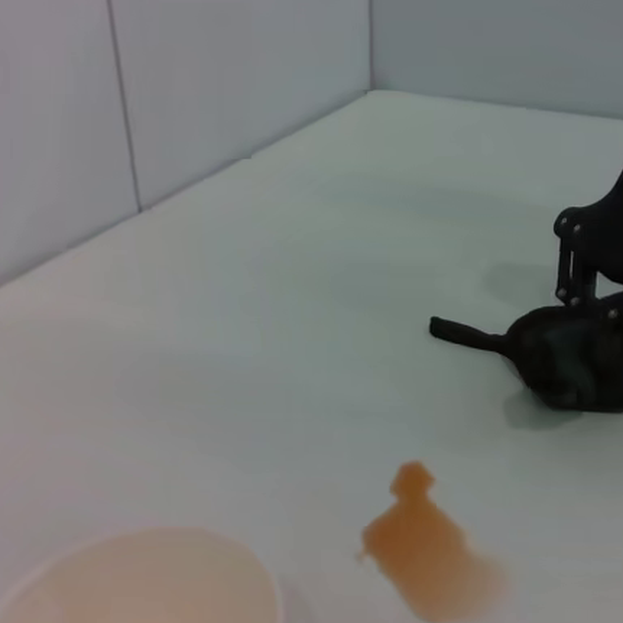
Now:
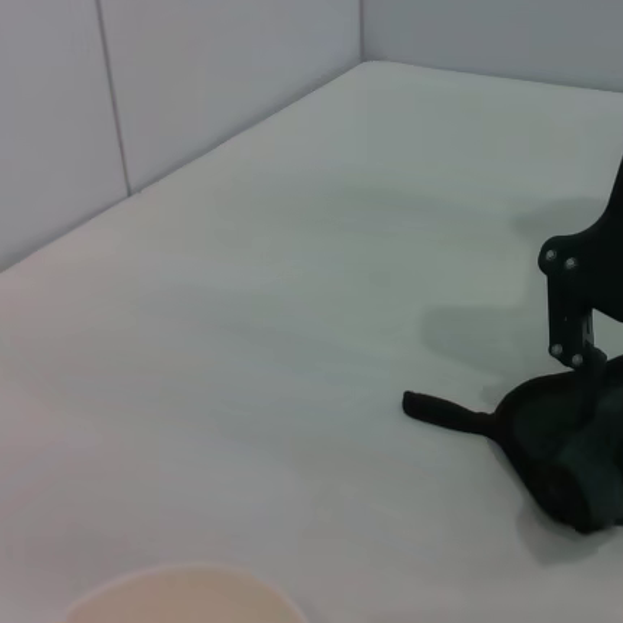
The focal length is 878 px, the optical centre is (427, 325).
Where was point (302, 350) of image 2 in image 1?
[298, 355]
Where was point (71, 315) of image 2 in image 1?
[78, 321]
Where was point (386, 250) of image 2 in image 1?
[384, 264]
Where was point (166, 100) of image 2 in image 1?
[178, 122]
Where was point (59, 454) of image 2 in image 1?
[60, 447]
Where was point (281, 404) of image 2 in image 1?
[274, 404]
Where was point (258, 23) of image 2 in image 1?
[268, 51]
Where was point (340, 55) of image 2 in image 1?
[349, 84]
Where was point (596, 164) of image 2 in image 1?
[593, 186]
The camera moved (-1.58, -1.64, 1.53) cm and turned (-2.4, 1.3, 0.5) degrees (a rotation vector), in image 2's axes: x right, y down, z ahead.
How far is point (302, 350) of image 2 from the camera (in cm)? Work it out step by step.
Same point in image 1: (298, 355)
Lens distortion: small
With the camera's turn undone = (298, 355) rotated by (2.4, -1.3, -0.5) degrees = (278, 319)
Shift in y = 319 - 350 = -31 px
Pixels from centre = 319 - 325 = -6 px
Depth = (focal length * move down - pixels from centre * move ahead) / shift = (878 * (-1.64) - (-6) * 1.53) / (-31) = (-1439.92 - (-9.18)) / (-31) = -1430.74 / (-31) = 46.2 cm
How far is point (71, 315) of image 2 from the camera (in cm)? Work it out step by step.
Same point in image 1: (78, 321)
Lens distortion: small
With the camera's turn undone = (78, 321) rotated by (2.4, -1.3, -0.5) degrees = (54, 287)
Shift in y = 287 - 315 = -28 px
Pixels from centre = 287 - 325 = -38 px
Depth = (focal length * move down - pixels from centre * move ahead) / shift = (878 * (-1.64) - (-38) * 1.53) / (-28) = (-1439.92 - (-58.14)) / (-28) = -1381.78 / (-28) = 49.3 cm
